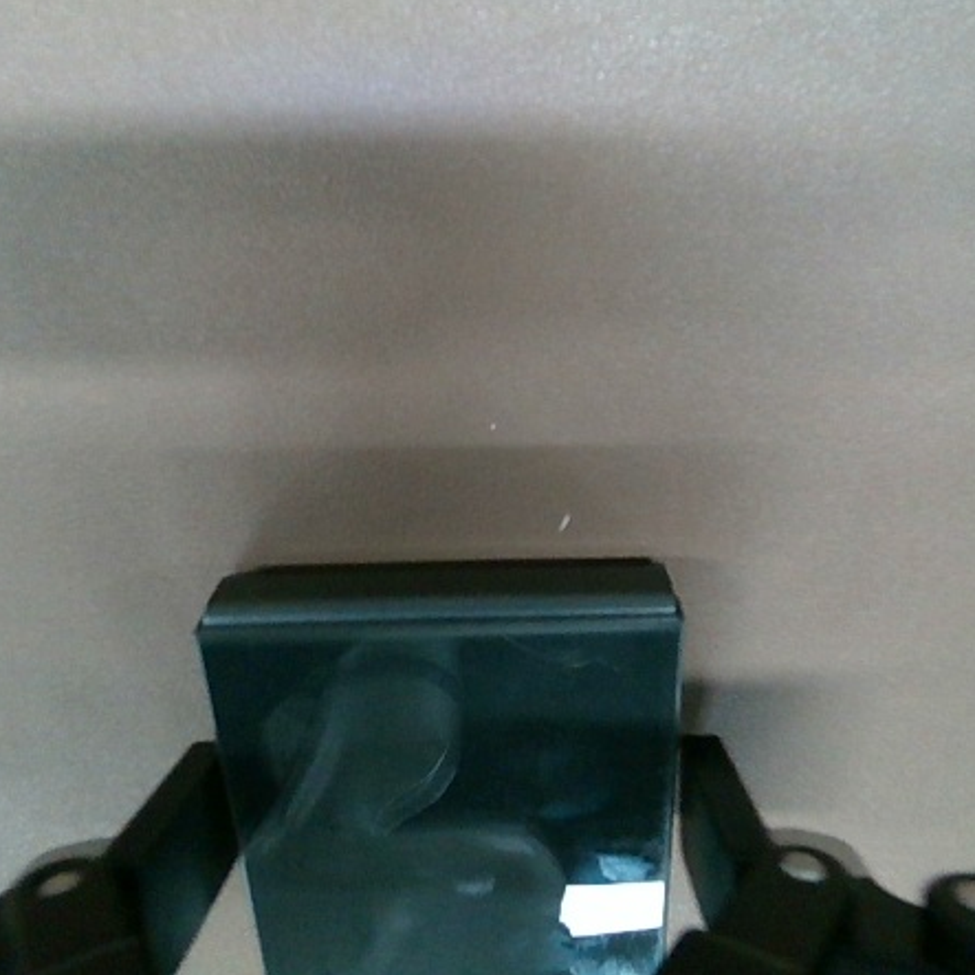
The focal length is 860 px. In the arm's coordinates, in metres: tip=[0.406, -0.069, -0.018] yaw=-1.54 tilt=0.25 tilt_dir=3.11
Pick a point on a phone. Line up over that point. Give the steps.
Phone: pixel (443, 771)
Where the gripper would land: (457, 762)
Gap right in the image ~ 0.001 m
Gap up in the image ~ 0.022 m
Image right, in the arm's axes = (cos(yaw), sin(yaw)) = (cos(-1.54), sin(-1.54)) = (0.031, -1.000)
Image up, in the arm's axes = (-sin(yaw), cos(yaw)) = (1.000, 0.031)
Move = gap right * image right + gap up * image up = 0.001 * (0.031, -1.000) + 0.022 * (1.000, 0.031) = (0.022, 0.000) m
New position = tip + move = (0.406, -0.069) + (0.022, 0.000) = (0.428, -0.069) m
Distance to move = sqrt(0.022**2 + 0.000**2) = 0.022 m
Lined up before moving (within 0.02 m)? 0.022 >= 0.02, so no
